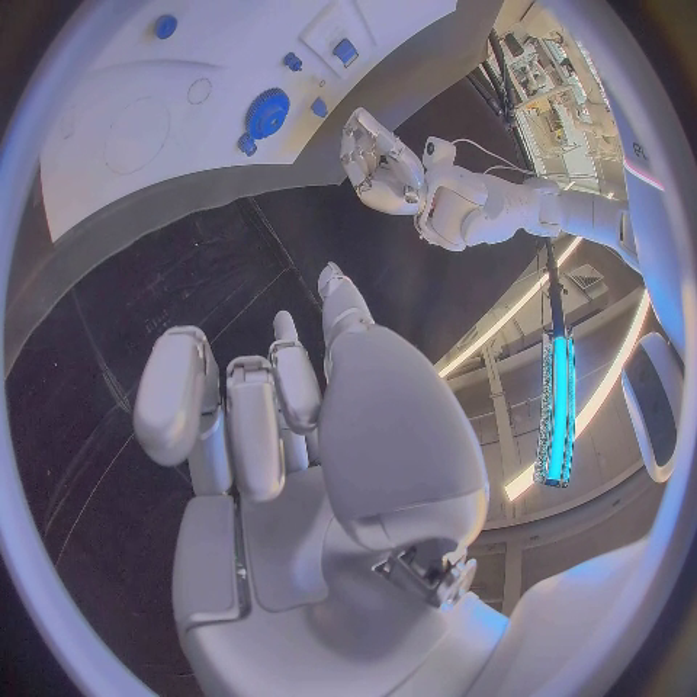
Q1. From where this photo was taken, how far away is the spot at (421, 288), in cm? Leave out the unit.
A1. 110.9

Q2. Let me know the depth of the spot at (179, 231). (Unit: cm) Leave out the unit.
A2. 53.6

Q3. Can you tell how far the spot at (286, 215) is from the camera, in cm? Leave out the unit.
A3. 86.2

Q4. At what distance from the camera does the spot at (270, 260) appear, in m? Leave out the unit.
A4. 0.862

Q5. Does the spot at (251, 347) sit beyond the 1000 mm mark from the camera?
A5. No.

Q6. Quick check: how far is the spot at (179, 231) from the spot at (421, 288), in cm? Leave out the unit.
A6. 123.2

